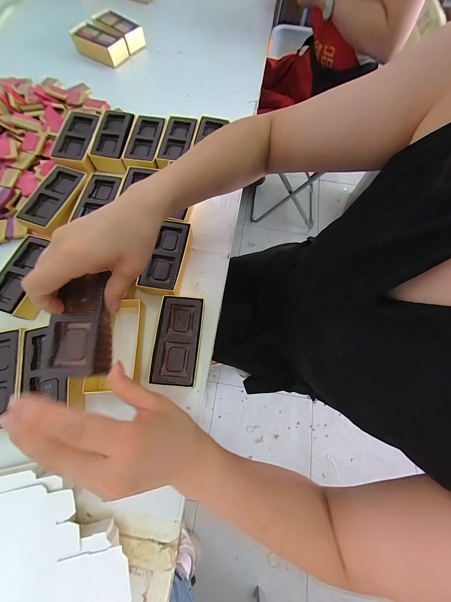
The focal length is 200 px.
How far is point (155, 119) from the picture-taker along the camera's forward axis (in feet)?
1.247

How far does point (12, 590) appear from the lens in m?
0.191

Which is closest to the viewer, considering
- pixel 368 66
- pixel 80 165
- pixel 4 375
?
pixel 4 375

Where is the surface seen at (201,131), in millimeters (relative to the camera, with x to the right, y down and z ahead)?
(-44, -321, 378)

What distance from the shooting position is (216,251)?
1.102 feet

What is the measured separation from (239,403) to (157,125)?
98.6 centimetres

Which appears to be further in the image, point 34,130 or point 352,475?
point 352,475

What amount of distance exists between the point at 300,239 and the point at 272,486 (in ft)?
4.130

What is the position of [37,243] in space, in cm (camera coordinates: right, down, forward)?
(-27.8, -8.5, 29.6)

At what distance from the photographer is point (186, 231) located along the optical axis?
31.2 cm

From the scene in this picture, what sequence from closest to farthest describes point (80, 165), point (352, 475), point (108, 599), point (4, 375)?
point (108, 599) → point (4, 375) → point (80, 165) → point (352, 475)

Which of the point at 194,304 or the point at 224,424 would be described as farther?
the point at 224,424

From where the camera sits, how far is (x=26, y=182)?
0.338 meters

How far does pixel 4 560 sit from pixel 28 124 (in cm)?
61.4

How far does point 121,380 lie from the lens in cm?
18.5

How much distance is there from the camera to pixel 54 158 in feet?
1.095

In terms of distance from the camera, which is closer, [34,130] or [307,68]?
[34,130]

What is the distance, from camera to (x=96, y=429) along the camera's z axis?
0.438 ft

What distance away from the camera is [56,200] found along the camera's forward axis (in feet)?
1.029

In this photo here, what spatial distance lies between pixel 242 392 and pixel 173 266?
810 mm

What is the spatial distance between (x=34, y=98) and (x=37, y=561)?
2.319 feet

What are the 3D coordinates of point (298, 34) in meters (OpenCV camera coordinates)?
(0.432, -1.572, 1.178)

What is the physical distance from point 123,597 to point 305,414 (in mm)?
876
